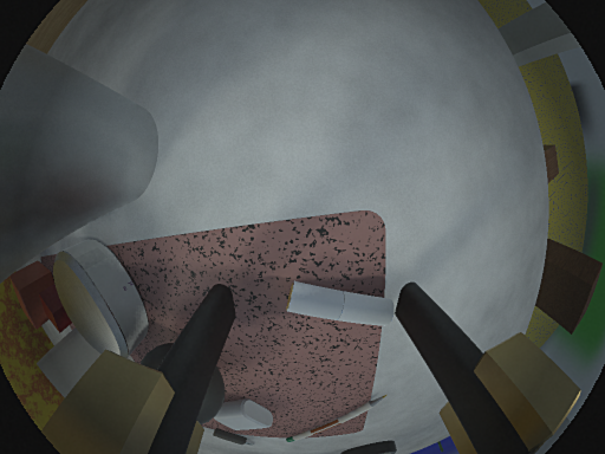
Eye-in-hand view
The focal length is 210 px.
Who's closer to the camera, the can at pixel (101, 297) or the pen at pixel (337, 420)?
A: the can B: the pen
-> A
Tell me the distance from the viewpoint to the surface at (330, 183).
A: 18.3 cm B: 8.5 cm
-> B
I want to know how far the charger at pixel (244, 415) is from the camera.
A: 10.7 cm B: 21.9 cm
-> A
